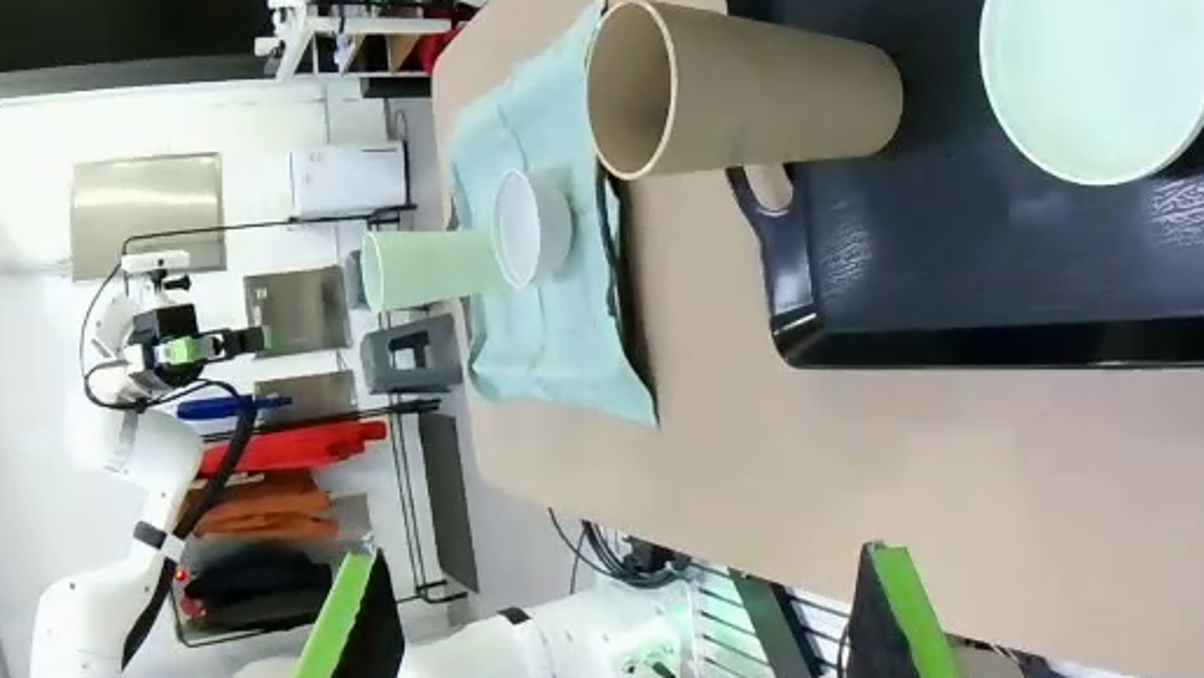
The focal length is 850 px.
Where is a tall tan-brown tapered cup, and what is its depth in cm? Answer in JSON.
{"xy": [690, 90], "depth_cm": 35.7}
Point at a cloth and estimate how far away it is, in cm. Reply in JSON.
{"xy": [545, 342], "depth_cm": 87.3}
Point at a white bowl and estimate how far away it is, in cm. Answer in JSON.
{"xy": [1102, 43], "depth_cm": 28.7}
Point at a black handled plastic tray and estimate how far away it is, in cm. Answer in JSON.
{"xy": [924, 253], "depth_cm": 44.5}
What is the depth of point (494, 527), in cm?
382.5
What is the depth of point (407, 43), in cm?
349.8
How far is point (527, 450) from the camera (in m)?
0.994
